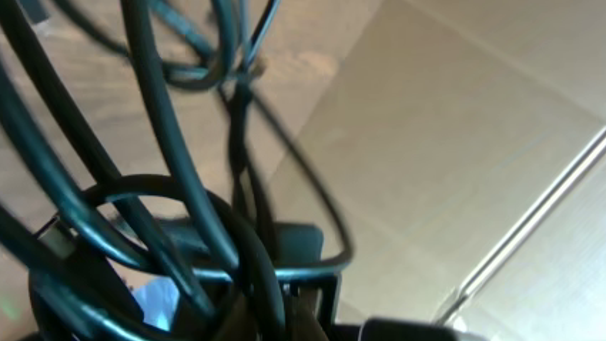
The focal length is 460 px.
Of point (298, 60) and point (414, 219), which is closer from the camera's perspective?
point (298, 60)

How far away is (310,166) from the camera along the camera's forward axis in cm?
94.5

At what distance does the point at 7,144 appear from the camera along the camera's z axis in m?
0.29

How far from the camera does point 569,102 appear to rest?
76.4cm

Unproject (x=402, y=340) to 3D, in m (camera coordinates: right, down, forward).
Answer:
(0.034, 0.059, 0.165)

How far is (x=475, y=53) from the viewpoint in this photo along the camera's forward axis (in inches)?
31.43

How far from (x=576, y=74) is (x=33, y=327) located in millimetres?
839

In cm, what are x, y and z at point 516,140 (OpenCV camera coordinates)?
(36.1, -5.1, 80.2)

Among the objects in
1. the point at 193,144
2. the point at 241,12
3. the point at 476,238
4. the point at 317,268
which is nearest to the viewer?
the point at 317,268

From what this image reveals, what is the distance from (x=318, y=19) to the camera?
621mm

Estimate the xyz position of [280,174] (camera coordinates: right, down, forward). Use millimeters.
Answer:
(-49, 8, 971)

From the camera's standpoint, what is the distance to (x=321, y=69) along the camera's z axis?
2.579 feet

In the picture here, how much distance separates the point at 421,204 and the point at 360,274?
195 millimetres

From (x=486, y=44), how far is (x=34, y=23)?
2.365 ft

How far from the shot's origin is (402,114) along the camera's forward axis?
0.86 meters

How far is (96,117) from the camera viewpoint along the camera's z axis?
0.35 m

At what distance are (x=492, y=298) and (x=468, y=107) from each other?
1.159ft

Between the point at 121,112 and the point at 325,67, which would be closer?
the point at 121,112

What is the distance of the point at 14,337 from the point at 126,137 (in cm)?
25.6

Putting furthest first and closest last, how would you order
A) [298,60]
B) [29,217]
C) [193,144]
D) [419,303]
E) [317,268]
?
1. [419,303]
2. [298,60]
3. [193,144]
4. [29,217]
5. [317,268]

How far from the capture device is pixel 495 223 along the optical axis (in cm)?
84.3

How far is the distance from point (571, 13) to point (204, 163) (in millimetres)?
615

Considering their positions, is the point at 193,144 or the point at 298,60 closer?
the point at 193,144
